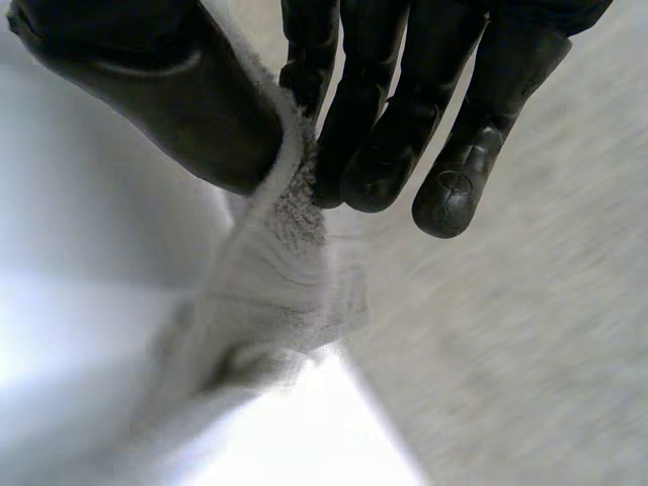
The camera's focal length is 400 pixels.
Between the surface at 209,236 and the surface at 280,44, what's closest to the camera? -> Looks like the surface at 209,236.
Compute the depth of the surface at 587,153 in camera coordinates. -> 52.0cm.
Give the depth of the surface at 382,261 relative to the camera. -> 62.4cm or so.
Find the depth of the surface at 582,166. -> The surface at 582,166 sits about 52.2cm away.
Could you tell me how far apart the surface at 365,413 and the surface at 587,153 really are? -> Around 47.2cm.
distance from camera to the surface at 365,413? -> Approximately 58.5cm.
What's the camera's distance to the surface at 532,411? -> The camera is 54.0cm from the surface at 532,411.
